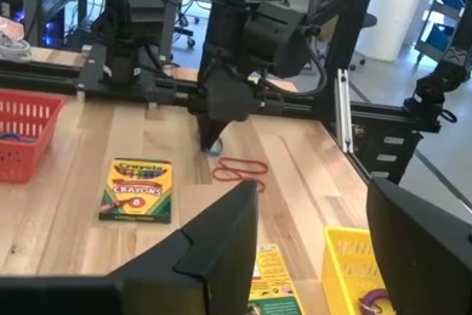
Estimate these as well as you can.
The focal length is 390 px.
Vertical direction of the purple coil from the yellow-and-green crayon box at pixel <137, 190> in the frame: down
If the yellow-and-green crayon box at pixel <137, 190> were picked up and set down at the purple coil, it would have traveled across the image to the right.
